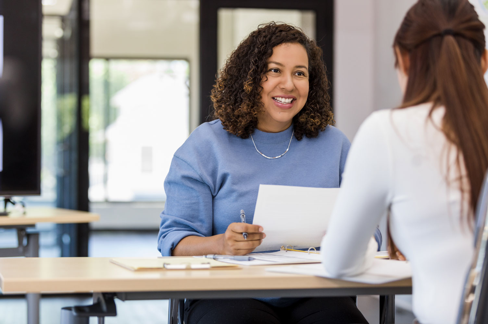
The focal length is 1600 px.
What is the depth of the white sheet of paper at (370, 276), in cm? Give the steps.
Opposite edges: (267, 270), (411, 270)
Actual size across the line of sight ≈ 30.3 cm
Apparent size = 411 - 267 = 144 px
Depth = focal length × actual size / apparent size = 1600 × 30.3 / 144 = 336.7 cm
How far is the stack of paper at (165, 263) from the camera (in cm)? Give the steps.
Opposite edges: (110, 260), (237, 267)
Actual size across the line of sight ≈ 27.0 cm
Apparent size = √((237 - 110)² + (267 - 260)²) = 127 px
Depth = focal length × actual size / apparent size = 1600 × 27.0 / 127 = 340.2 cm
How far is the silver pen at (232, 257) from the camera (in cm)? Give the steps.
Opposite edges: (205, 257), (254, 258)
Actual size across the line of sight ≈ 10.8 cm
Apparent size = √((254 - 205)² + (258 - 257)²) = 49 px
Depth = focal length × actual size / apparent size = 1600 × 10.8 / 49 = 352.7 cm
